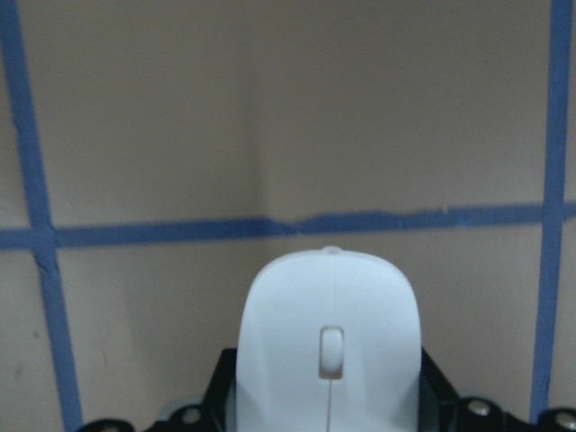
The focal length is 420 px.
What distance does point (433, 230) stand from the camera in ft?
0.658

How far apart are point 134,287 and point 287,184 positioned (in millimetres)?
87

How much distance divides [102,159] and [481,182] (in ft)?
0.572

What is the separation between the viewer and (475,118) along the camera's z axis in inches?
7.55

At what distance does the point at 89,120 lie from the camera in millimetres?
183

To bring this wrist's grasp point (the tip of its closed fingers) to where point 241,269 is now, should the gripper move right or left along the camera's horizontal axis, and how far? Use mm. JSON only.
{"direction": "left", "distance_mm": 35}

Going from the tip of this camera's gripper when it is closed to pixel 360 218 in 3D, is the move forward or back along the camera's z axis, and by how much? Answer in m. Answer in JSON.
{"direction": "forward", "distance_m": 0.038}

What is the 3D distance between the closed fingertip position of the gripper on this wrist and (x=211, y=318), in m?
0.066

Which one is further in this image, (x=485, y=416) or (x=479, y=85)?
(x=479, y=85)

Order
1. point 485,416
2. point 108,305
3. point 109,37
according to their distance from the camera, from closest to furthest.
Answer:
point 485,416
point 109,37
point 108,305

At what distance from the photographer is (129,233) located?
7.62 inches

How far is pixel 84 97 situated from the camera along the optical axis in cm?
18.2

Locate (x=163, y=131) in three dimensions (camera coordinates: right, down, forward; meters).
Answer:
(-0.056, -0.037, 0.186)

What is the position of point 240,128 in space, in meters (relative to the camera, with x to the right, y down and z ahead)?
(-0.022, -0.039, 0.187)

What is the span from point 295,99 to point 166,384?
5.98 inches

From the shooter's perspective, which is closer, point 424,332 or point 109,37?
point 109,37

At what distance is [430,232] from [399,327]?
0.079m

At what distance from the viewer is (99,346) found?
0.666ft

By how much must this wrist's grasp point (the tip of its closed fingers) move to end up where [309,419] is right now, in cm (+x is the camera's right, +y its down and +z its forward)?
(-0.6, 0.7, -2.8)

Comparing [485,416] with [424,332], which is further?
[424,332]

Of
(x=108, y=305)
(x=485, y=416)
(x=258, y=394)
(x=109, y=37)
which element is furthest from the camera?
(x=108, y=305)

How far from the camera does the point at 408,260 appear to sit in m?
0.203

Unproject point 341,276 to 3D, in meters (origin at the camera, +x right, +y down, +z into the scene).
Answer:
(0.016, 0.019, 0.133)

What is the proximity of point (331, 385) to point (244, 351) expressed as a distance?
0.030 meters

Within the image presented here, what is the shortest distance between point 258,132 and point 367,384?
0.113 metres

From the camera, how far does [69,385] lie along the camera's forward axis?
8.11 inches

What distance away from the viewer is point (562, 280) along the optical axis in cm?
20.9
